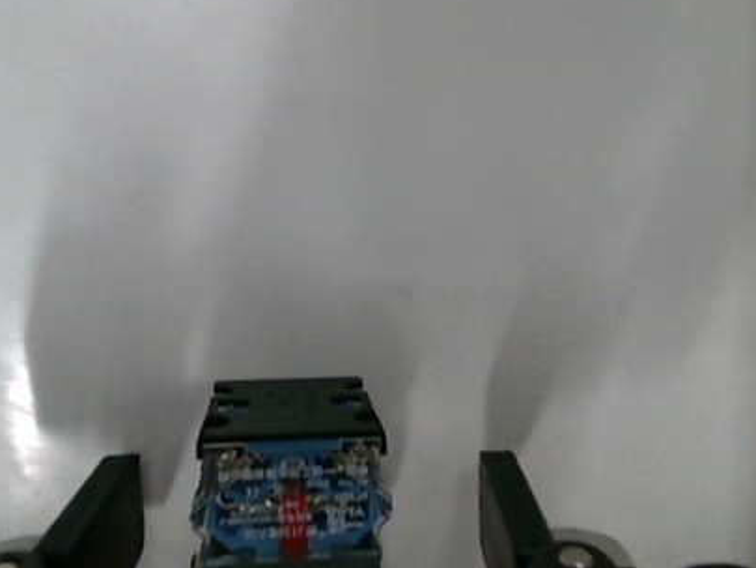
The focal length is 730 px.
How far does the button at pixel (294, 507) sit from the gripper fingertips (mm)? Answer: 32 mm.
